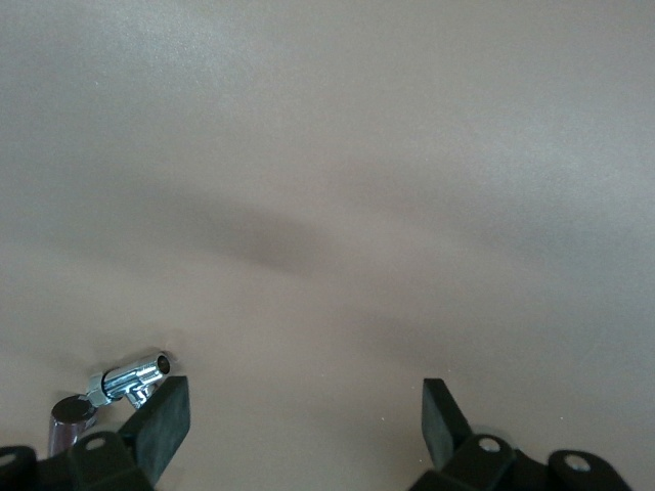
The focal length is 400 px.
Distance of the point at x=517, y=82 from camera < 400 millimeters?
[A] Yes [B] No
A
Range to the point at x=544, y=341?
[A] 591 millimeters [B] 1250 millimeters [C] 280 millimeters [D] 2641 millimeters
C
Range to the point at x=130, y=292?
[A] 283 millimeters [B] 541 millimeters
A
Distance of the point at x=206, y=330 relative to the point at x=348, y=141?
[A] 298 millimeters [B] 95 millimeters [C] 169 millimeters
C
